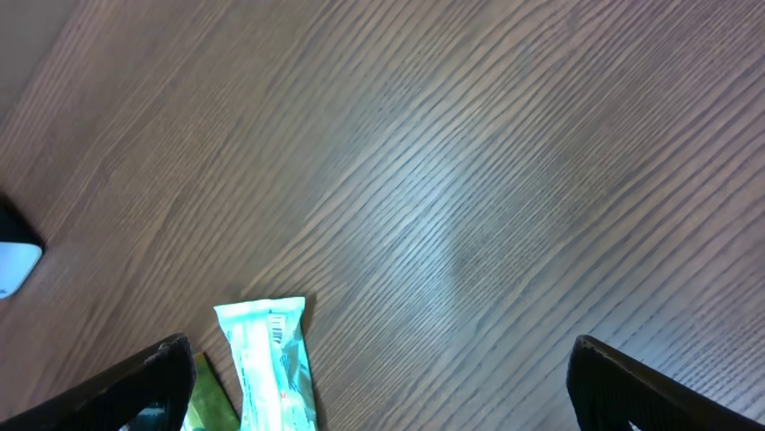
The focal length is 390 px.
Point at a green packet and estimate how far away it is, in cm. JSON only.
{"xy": [258, 322], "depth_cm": 33.2}
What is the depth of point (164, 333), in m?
0.39
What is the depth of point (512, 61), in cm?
30.4
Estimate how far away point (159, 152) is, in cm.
40.0
